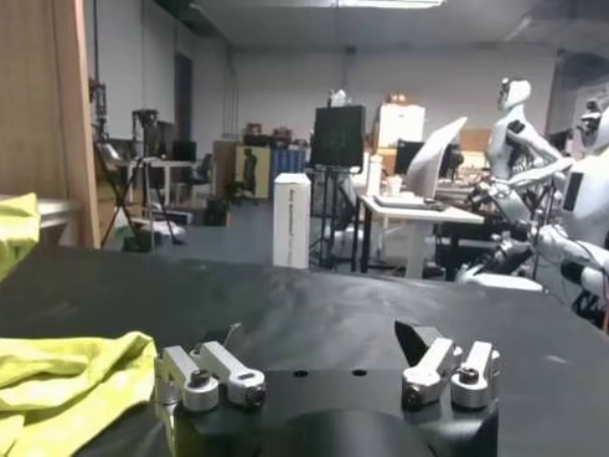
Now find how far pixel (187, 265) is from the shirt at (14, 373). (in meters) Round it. 0.35
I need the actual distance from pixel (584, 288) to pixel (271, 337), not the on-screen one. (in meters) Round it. 1.92
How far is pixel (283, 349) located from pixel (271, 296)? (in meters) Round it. 0.14
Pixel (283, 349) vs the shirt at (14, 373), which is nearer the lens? shirt at (14, 373)
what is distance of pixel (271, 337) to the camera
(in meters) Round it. 0.41
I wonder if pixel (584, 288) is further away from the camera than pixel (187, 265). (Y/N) Y
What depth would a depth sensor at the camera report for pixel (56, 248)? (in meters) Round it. 0.68
